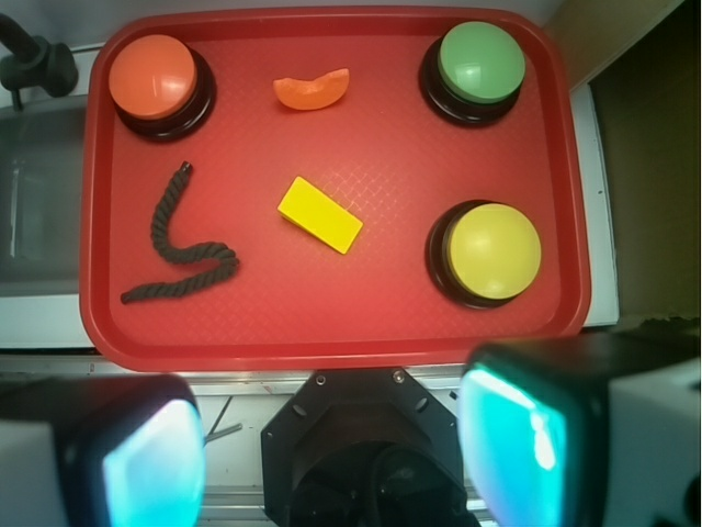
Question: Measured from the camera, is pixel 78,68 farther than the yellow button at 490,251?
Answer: yes

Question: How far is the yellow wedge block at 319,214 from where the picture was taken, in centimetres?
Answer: 28.0 cm

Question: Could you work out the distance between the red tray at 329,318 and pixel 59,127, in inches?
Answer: 11.4 in

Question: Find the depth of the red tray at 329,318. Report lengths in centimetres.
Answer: 28.8 cm

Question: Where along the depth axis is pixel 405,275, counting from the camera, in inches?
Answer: 11.5 in

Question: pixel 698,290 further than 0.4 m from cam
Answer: no

